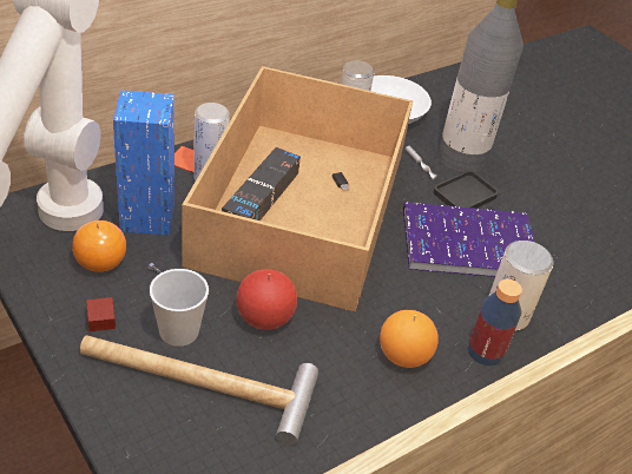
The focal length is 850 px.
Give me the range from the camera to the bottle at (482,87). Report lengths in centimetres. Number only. 137
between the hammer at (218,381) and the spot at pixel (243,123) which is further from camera spot at pixel (243,123)
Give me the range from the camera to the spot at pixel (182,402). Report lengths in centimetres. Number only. 106
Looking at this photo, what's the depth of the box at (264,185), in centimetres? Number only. 133
